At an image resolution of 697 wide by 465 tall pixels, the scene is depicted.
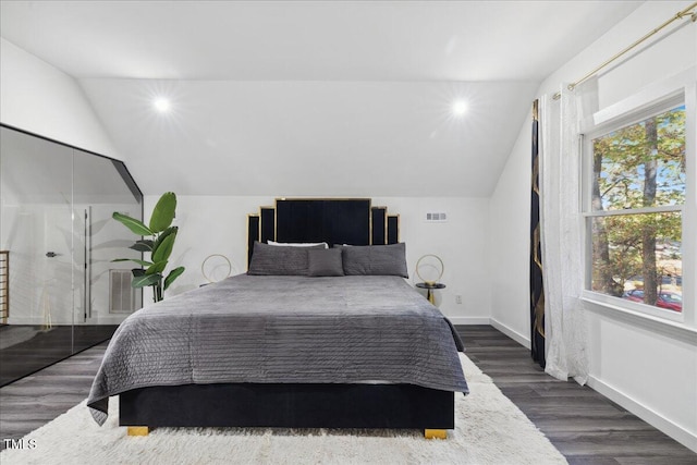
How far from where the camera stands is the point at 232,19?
8.47 feet

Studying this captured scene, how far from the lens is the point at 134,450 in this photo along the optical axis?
6.41ft

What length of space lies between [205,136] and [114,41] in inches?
54.2

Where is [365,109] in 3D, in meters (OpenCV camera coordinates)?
(0.18, -1.30, 3.97)

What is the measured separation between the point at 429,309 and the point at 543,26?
217 cm

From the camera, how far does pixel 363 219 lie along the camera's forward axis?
15.3 ft

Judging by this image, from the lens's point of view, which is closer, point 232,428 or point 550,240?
point 232,428

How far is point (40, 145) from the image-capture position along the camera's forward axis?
3191mm

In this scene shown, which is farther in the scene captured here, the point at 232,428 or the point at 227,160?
the point at 227,160

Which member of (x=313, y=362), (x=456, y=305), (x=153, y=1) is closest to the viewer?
(x=313, y=362)

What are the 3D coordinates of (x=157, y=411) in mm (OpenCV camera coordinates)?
(-1047, 979, 2062)

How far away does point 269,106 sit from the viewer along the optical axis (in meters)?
3.91

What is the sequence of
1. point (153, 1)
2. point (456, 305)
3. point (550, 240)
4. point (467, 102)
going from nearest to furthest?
point (153, 1)
point (550, 240)
point (467, 102)
point (456, 305)

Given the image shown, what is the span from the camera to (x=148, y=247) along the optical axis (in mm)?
4242

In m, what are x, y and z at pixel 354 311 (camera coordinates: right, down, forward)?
(0.03, 0.45, 2.14)

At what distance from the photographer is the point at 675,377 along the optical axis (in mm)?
2104

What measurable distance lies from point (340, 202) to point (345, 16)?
7.87 feet

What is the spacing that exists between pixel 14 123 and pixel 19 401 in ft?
6.74

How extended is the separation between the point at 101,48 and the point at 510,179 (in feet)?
13.4

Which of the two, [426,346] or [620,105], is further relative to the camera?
[620,105]

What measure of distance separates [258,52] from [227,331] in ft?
7.40

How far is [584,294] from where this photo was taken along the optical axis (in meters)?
2.98

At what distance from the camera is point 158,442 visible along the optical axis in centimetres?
202
